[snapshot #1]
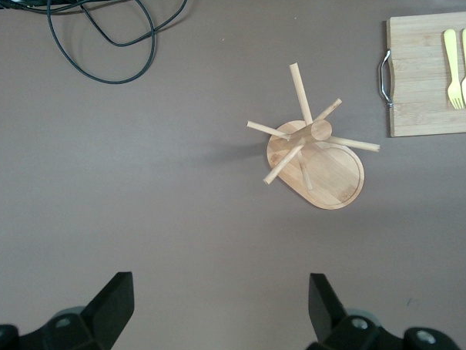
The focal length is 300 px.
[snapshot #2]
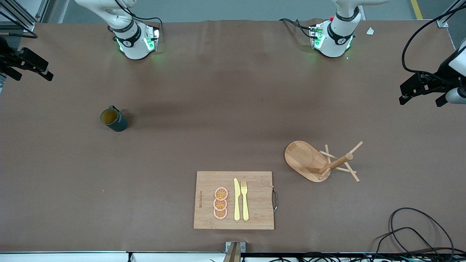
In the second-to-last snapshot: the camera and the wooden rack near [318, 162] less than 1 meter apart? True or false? true
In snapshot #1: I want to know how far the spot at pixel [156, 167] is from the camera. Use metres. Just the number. 0.639
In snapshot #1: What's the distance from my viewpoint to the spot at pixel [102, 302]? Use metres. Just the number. 0.122
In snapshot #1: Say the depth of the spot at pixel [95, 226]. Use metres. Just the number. 0.650
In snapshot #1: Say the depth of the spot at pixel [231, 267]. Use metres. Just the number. 0.644
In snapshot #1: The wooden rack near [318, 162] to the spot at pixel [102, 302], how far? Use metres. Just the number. 0.551
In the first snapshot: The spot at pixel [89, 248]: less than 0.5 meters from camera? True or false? false
